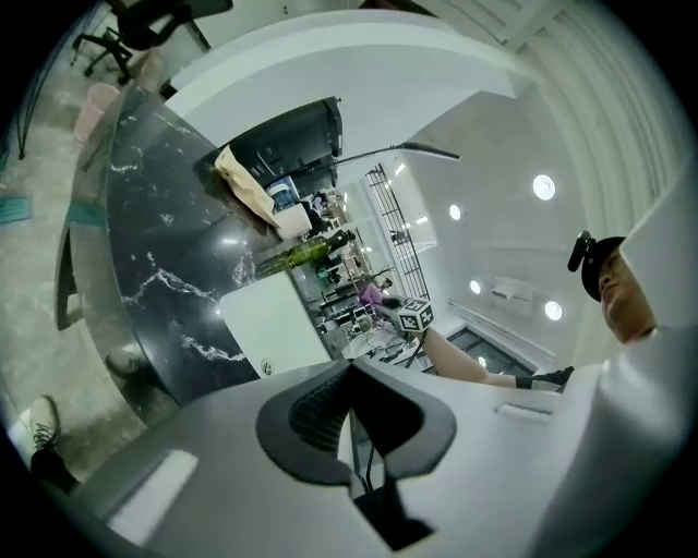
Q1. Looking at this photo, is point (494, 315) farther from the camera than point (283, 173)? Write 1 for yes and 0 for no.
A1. 1

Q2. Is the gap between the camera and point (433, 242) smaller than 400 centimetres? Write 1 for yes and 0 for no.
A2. 0

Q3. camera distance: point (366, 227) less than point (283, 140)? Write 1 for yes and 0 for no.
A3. 0

